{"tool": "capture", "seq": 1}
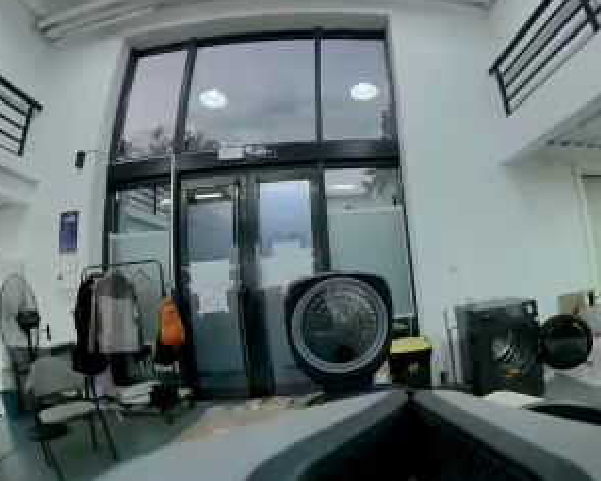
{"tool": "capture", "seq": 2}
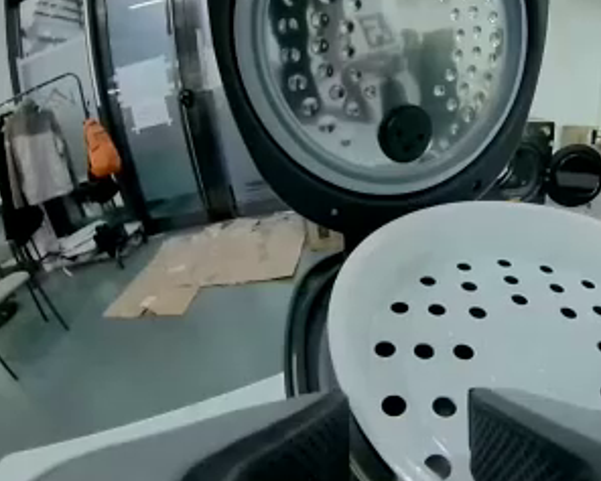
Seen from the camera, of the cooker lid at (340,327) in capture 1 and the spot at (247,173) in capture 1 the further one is the spot at (247,173) in capture 1.
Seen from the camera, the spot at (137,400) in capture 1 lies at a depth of 9.6 feet.
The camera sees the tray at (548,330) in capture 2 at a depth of 0.4 feet.
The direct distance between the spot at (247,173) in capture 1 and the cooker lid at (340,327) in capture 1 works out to 10.0 feet.
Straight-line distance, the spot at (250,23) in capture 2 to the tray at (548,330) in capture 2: 0.8 feet.
